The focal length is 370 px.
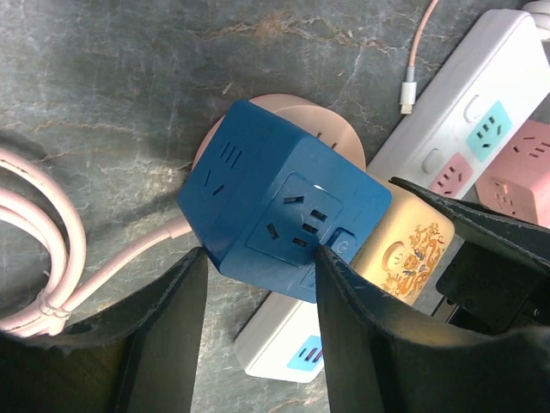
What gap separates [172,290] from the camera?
0.315 ft

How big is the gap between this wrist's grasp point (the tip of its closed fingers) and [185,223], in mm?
74

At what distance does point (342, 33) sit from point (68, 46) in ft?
0.458

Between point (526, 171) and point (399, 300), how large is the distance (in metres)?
0.258

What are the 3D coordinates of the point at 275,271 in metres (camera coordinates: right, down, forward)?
(0.000, 0.025, 0.142)

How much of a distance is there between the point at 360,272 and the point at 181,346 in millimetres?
94

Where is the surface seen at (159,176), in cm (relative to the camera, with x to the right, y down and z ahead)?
(-6.2, -1.6, 19.7)

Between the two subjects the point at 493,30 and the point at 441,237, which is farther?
the point at 493,30

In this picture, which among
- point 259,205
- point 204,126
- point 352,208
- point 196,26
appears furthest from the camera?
point 204,126

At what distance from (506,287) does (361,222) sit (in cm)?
11.6

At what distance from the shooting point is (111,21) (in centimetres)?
15.5

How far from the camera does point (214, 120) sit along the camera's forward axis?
0.648ft

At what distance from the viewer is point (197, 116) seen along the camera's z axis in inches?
7.56

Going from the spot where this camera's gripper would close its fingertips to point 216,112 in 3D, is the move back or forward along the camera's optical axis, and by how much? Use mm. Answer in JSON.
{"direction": "forward", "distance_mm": 47}

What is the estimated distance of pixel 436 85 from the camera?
25.1 centimetres

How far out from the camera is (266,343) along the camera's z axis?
0.269m

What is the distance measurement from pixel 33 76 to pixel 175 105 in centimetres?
6.1

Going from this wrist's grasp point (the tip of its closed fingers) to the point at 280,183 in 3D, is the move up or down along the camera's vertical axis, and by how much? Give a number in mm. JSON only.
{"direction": "up", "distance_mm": 27}

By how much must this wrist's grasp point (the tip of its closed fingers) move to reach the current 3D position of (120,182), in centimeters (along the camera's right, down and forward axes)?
(-7.3, -3.1, 4.0)

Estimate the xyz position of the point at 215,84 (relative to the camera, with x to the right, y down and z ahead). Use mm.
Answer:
(-31, -62, 188)

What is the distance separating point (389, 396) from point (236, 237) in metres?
0.076

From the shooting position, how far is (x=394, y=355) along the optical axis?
0.061 meters

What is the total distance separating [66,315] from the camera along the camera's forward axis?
0.629ft

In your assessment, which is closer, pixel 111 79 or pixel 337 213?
pixel 337 213

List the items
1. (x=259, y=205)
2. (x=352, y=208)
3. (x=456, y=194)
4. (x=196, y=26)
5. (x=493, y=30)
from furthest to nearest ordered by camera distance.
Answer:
(x=456, y=194) > (x=493, y=30) > (x=196, y=26) > (x=352, y=208) > (x=259, y=205)

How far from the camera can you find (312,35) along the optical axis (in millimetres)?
200

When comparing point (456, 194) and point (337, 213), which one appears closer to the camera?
point (337, 213)
